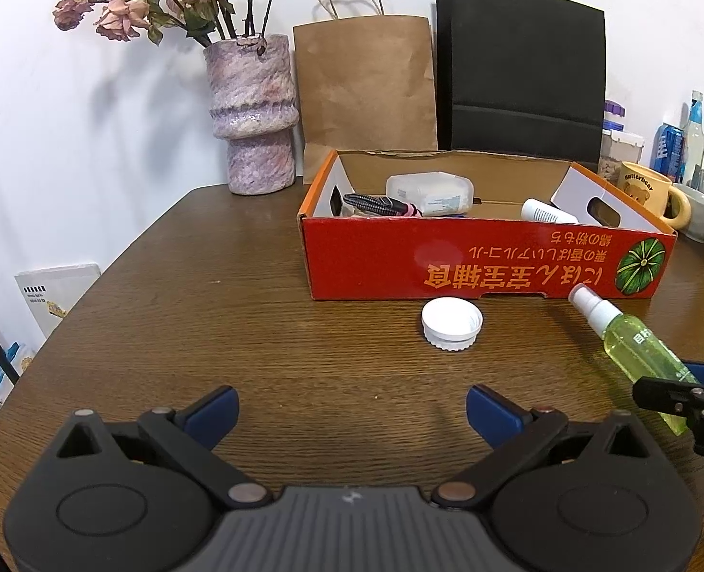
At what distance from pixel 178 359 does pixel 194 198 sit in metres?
0.404

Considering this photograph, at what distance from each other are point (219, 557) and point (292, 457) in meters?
0.141

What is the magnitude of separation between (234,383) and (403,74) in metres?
0.475

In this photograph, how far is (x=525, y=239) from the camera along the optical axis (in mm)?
238

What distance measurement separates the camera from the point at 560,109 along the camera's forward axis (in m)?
0.424

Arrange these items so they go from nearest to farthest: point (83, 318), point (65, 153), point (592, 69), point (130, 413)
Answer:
point (130, 413)
point (83, 318)
point (592, 69)
point (65, 153)

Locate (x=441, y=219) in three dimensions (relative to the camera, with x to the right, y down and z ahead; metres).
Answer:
(0.061, -0.045, 0.235)

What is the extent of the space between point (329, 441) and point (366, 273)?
0.129 m

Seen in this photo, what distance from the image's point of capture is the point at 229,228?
16.89 inches

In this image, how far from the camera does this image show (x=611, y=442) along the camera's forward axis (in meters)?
0.069

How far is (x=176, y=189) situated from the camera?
639 mm

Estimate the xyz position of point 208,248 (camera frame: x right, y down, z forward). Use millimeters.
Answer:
(-164, -43, 384)

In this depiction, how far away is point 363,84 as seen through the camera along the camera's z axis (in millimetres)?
474

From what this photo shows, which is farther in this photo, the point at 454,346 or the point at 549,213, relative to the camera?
the point at 549,213

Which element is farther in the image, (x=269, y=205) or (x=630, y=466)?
(x=269, y=205)

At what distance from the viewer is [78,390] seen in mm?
207

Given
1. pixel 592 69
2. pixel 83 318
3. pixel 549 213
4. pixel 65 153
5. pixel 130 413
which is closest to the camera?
pixel 130 413

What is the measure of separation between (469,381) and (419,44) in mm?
482

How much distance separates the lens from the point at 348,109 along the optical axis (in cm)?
49.6

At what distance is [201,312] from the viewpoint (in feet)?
0.928

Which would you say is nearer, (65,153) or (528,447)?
(528,447)

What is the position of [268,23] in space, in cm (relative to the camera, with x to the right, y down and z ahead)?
(-13.9, -44.3, 46.9)

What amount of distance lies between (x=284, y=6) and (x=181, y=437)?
24.92 inches
